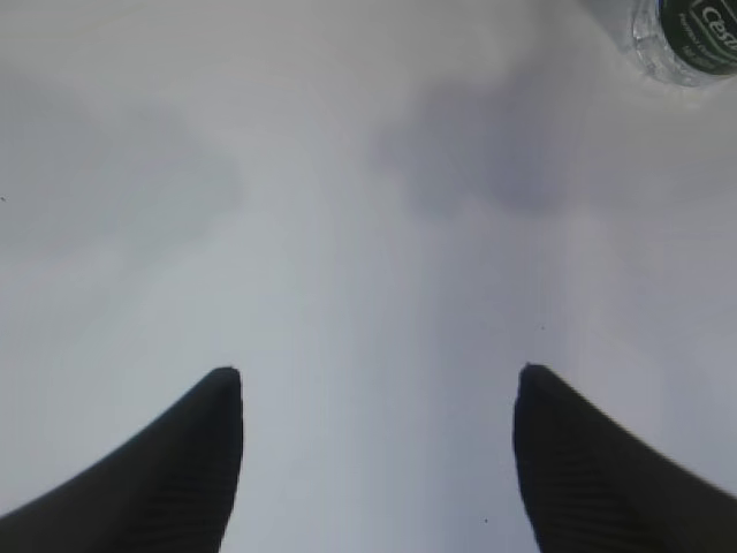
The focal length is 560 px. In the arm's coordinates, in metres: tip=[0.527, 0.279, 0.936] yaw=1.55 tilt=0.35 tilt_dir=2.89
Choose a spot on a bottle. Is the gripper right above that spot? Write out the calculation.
Bottle: pixel (684, 37)
Spot straight below the gripper: (347, 314)
Error right in the image ~ 0.145 m
Error up in the image ~ 0.127 m
Image right, in the arm's axes = (cos(yaw), sin(yaw)) = (cos(1.55), sin(1.55)) = (0.021, 1.000)
Image up, in the arm's axes = (-sin(yaw), cos(yaw)) = (-1.000, 0.021)
Move = error right * image right + error up * image up = 0.145 * (0.021, 1.000) + 0.127 * (-1.000, 0.021) = (-0.124, 0.148) m
New position = tip + move = (0.527, 0.279) + (-0.124, 0.148) = (0.403, 0.427) m
Length of the move = sqrt((-0.124)**2 + 0.148**2) = 0.193 m
Lined up (within 0.02 m)? 0.193 >= 0.02, so no
